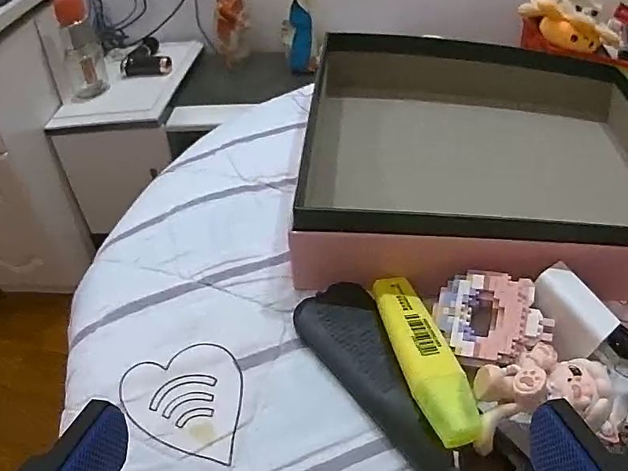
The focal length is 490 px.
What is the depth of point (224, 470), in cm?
20.3
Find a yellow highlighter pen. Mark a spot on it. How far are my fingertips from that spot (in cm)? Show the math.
Where the fingertips would meet: pixel (323, 390), depth ≈ 13.1 cm
Yellow highlighter pen: pixel (434, 372), depth ≈ 20.6 cm
Ahead = object depth - fingertip depth = 20.6 - 13.1 = 7.5 cm
Right of the fingertips ≈ 4.9 cm
Down from the fingertips ≈ 1.3 cm
Straight-line distance = √(ahead² + right² + down²) = √(7.5² + 4.9² + 1.3²) = 9.1 cm
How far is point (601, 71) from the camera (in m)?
0.374
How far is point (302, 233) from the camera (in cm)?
24.4
